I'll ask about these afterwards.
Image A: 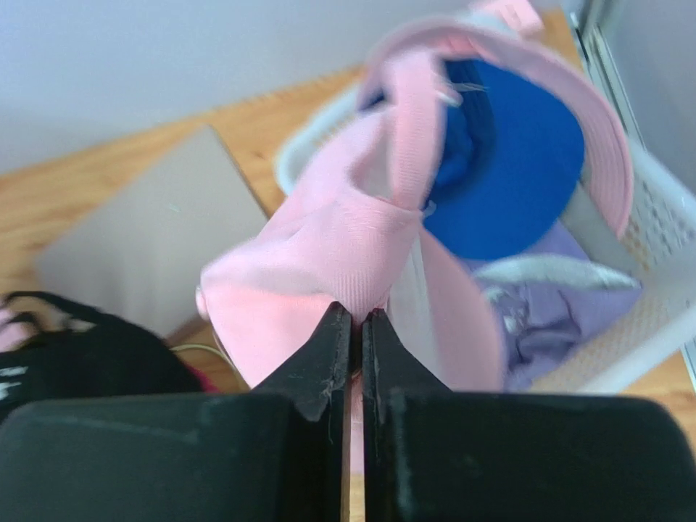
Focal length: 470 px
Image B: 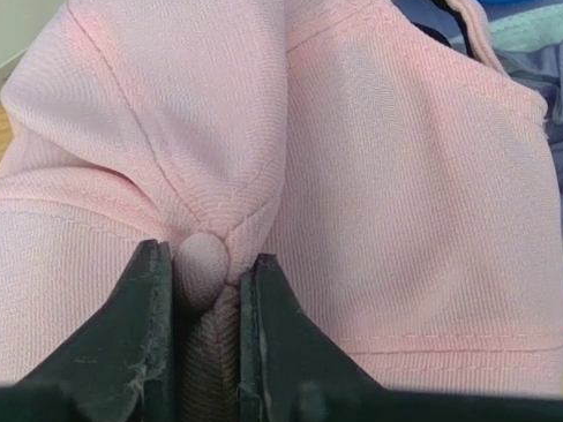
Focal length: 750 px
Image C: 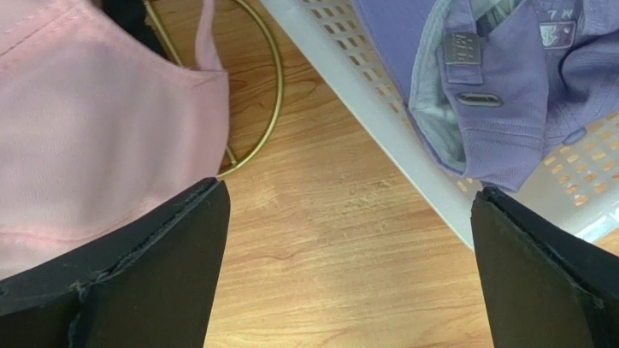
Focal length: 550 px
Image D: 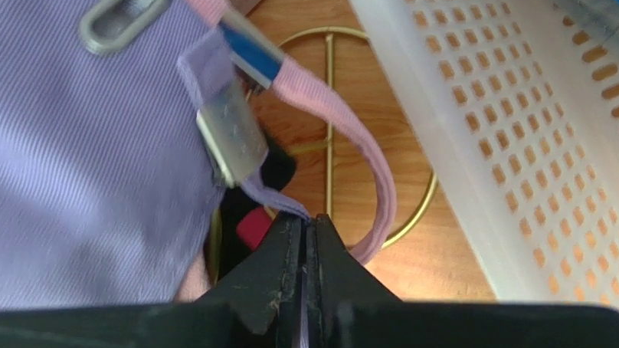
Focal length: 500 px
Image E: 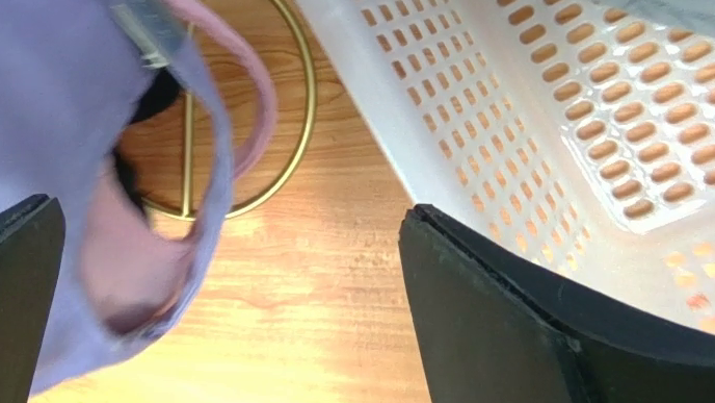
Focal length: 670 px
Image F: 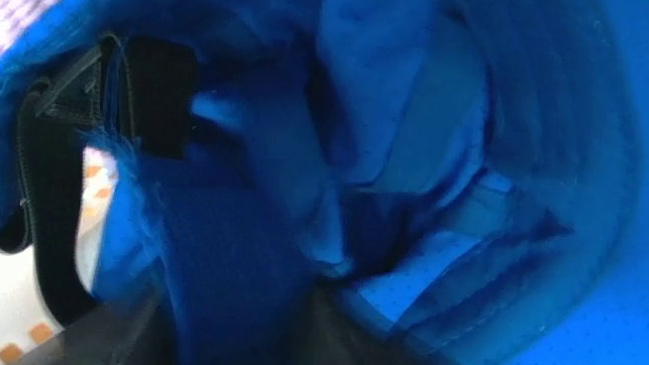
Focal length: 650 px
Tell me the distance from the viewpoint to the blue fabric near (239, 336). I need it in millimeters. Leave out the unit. 118
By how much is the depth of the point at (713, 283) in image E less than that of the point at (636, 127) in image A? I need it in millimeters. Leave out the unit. 203
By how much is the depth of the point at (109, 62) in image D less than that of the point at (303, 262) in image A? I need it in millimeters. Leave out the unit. 23
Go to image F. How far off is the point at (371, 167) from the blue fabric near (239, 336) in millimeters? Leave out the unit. 46
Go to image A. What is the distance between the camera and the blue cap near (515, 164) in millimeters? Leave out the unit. 429
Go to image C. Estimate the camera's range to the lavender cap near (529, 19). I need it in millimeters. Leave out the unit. 283
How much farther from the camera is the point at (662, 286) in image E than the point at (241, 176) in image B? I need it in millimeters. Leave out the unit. 152
